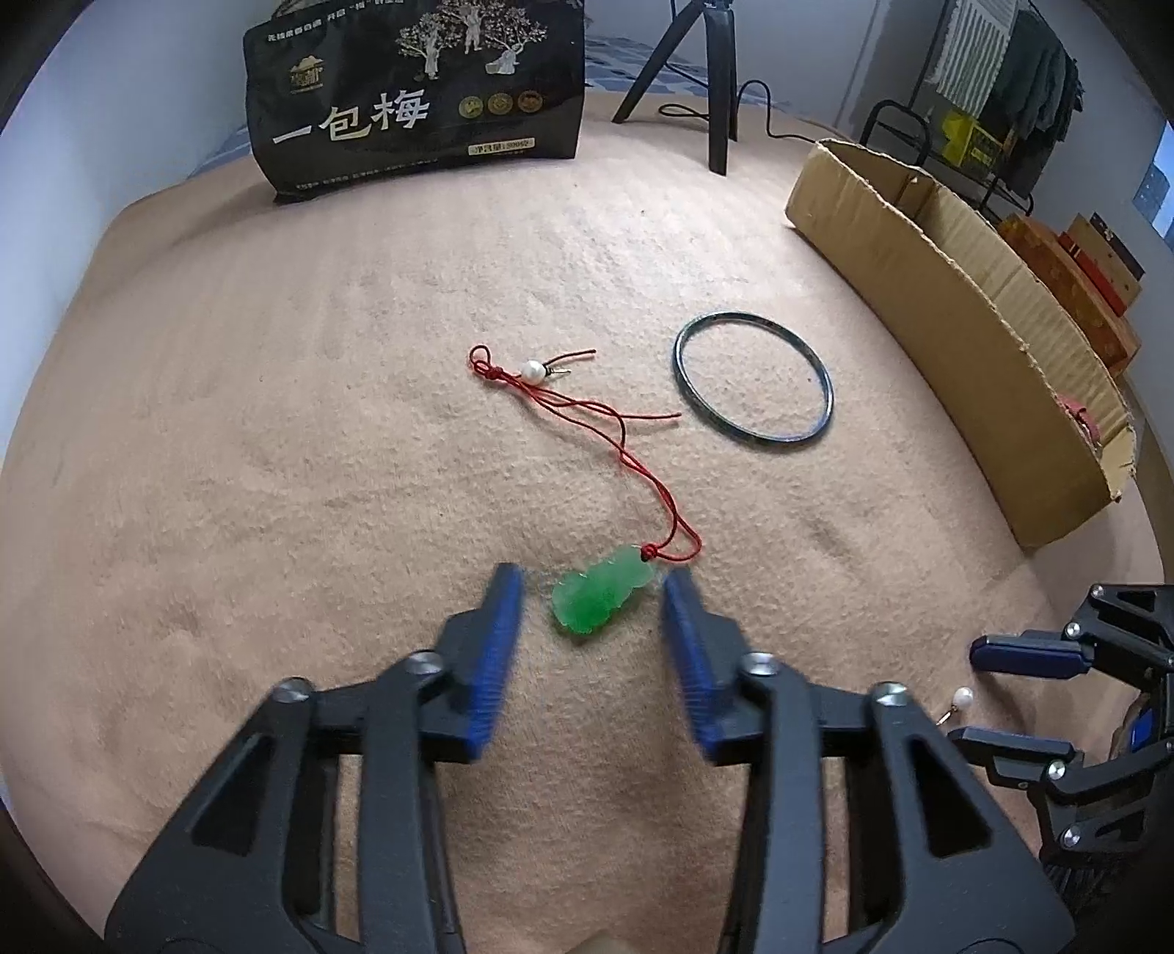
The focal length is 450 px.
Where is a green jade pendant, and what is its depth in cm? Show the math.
Pixel: (585, 601)
Opposite edges: (586, 570), (619, 608)
Size in pixels = sqrt((619 - 586)**2 + (608 - 570)**2) = 50 px
True size ~ 1.4 cm
Distance from the camera = focal length * true size / size in pixels = 450 * 1.4 / 50 = 12.6 cm
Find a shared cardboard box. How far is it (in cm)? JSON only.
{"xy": [960, 316], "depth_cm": 14.9}
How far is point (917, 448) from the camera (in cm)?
16.2
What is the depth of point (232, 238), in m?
0.21
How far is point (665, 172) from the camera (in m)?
0.27
